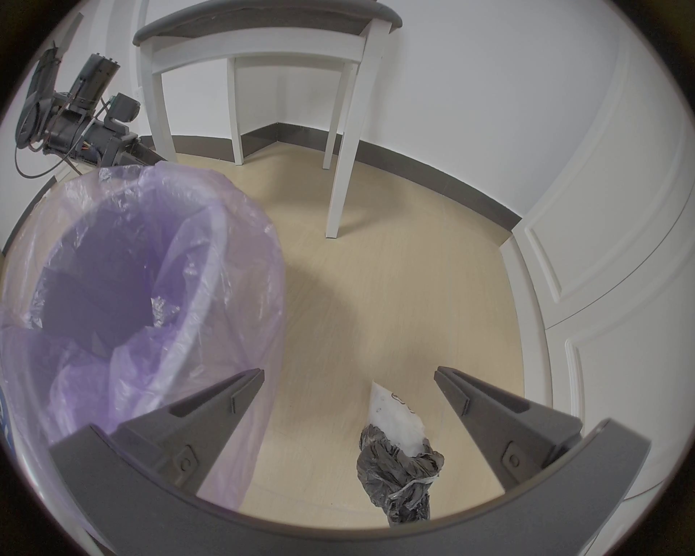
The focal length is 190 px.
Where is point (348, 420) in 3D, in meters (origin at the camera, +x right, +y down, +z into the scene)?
(0.002, 0.217, 0.245)

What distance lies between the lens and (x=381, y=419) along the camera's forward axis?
0.696ft

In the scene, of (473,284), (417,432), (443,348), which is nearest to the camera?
(417,432)

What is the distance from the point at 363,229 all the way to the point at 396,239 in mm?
91

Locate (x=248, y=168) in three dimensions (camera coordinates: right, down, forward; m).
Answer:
(-0.352, -0.393, 0.563)

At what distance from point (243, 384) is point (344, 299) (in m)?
0.29

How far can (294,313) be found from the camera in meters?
0.32

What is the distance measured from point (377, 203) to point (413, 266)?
252 millimetres

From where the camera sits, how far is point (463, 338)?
14.28 inches

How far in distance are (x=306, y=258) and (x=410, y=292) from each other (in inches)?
9.38

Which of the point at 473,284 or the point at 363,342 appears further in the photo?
the point at 473,284

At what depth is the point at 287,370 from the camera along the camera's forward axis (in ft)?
0.89

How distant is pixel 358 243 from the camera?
1.486 feet

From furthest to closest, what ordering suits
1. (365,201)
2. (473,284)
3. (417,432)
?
(365,201) > (473,284) > (417,432)

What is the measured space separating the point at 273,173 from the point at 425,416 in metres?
0.77

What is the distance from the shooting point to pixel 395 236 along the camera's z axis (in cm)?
49.5

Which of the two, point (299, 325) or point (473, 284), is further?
point (473, 284)

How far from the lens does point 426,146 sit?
1.989ft

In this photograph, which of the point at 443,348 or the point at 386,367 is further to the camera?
the point at 443,348

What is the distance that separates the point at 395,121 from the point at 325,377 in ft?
2.74

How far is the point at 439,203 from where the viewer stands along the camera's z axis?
0.68 meters

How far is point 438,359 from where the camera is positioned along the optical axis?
12.90 inches

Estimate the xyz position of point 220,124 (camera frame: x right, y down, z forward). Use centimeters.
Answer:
(-44.5, -54.2, 46.0)
